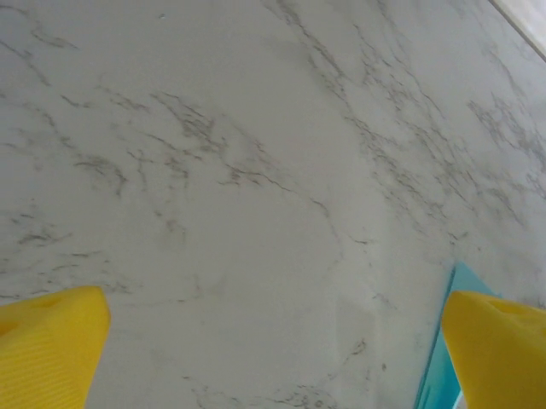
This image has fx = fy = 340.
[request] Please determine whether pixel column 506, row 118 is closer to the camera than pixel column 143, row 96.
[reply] nope
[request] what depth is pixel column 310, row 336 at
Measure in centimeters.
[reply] 20.6
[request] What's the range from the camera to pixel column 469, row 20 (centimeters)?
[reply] 37.3
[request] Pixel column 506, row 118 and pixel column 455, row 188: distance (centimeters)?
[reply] 14.4
